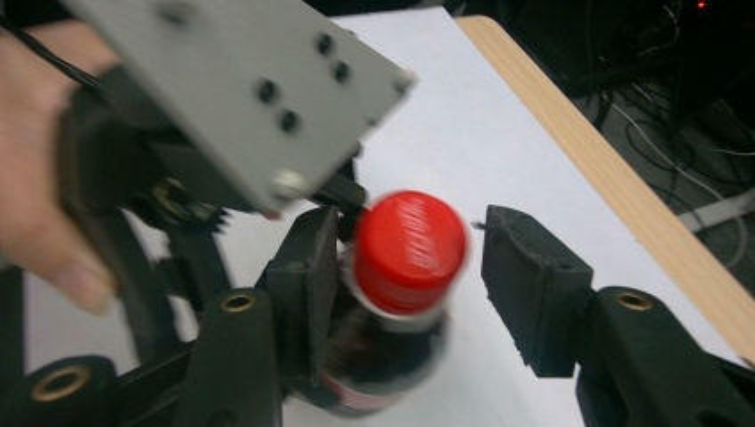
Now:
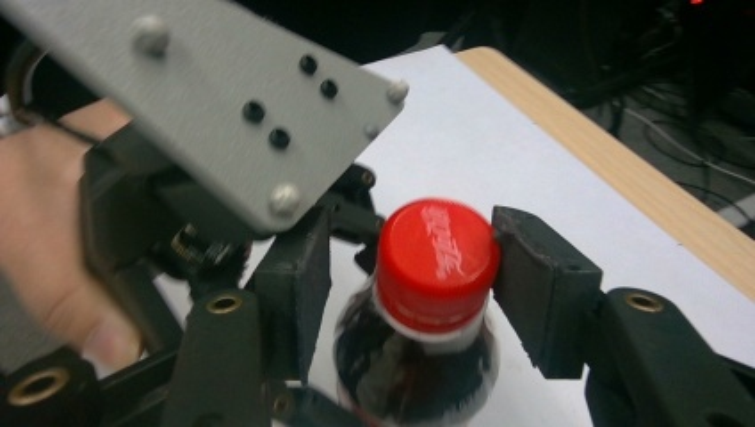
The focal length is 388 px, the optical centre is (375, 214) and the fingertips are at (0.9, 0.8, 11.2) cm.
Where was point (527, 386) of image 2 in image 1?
[479, 360]
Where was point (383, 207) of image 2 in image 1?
[364, 175]
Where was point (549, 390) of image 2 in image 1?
[498, 365]
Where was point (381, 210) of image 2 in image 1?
[361, 178]
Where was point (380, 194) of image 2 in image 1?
[362, 162]
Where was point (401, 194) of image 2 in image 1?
[381, 161]
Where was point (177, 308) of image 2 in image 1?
[151, 251]
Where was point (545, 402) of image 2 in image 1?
[500, 380]
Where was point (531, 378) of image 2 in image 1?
[481, 349]
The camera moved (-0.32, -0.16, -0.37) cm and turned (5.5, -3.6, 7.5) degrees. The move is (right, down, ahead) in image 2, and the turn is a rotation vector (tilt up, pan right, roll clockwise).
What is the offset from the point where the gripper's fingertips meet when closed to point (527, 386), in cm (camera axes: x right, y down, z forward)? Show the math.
Match in image 1: (479, 360)
Lens distortion: small
Without the rotation = (479, 360) rotated by (-5.5, 3.6, -7.5) degrees = (532, 390)
Disparity in x = 532 - 527 = 5 px, too small to triangulate
Estimated depth ~ 27.4 cm
Right of the camera ~ 10.9 cm
Down from the camera ~ 12.3 cm
Offset = (right, down, depth) - fingertips = (10.9, 12.3, 27.4) - (0.9, 0.8, 11.2) = (10.0, 11.5, 16.2) cm
Between the fingers? no
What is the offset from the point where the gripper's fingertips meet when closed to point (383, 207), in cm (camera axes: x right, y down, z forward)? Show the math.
Match in image 1: (364, 175)
Lens distortion: small
Without the rotation = (364, 175) rotated by (-5.5, 3.6, -7.5) degrees = (386, 212)
Disparity in y = 212 - 207 = 5 px, too small to triangulate
Estimated depth ~ 37.0 cm
Right of the camera = (x - centre x) * depth / focal length = (383 - 375) * 37.0 / 388 = 0.8 cm
Down from the camera = (y - centre y) * depth / focal length = (207 - 214) * 37.0 / 388 = -0.7 cm
Offset = (right, down, depth) - fingertips = (0.8, -0.7, 37.0) - (0.9, 0.8, 11.2) = (-0.1, -1.5, 25.8) cm
Between the fingers? no
